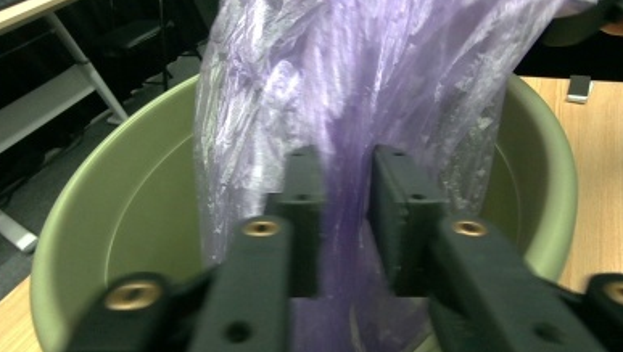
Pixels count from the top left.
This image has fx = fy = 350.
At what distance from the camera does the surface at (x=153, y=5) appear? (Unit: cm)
The camera sees the surface at (x=153, y=5) at a depth of 205.7 cm.
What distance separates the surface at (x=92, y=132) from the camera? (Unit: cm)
The camera sees the surface at (x=92, y=132) at a depth of 200.4 cm.
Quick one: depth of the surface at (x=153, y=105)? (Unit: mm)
Measured from the camera, the surface at (x=153, y=105) is 212 mm away.
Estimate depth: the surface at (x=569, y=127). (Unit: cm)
The estimated depth of the surface at (x=569, y=127) from the camera is 38.7 cm.
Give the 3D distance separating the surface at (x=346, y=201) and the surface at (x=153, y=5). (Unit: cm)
The segment joining the surface at (x=346, y=201) and the surface at (x=153, y=5) has a length of 239.9 cm.
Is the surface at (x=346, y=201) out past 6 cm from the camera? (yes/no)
Yes.
